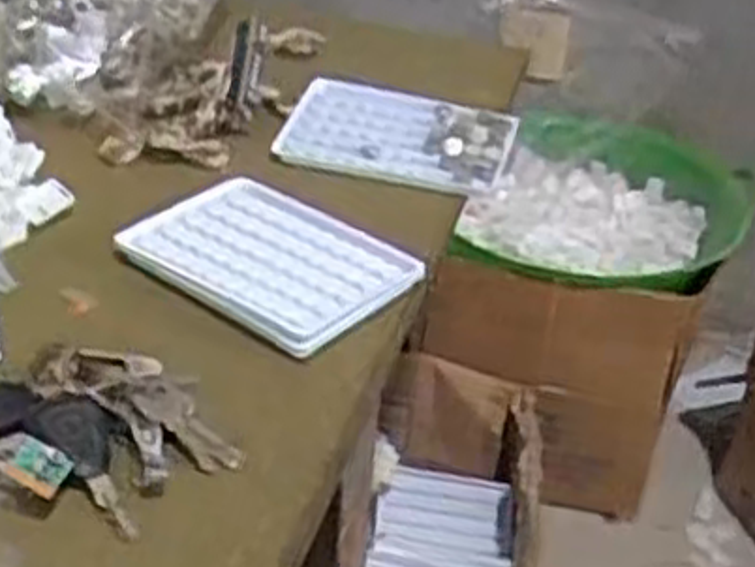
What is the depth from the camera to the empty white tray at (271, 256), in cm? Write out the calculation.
Edge pixels: (114, 236), (426, 272)
Physical size parallel to the image plane ≈ 15.7 cm
Size in pixels = √((426 − 114)² + (272 − 236)²) = 314 px
Focal length ≈ 1290 px
Distance = focal length × physical size ÷ size in pixels = 1290 × 15.7 ÷ 314 = 64.5 cm
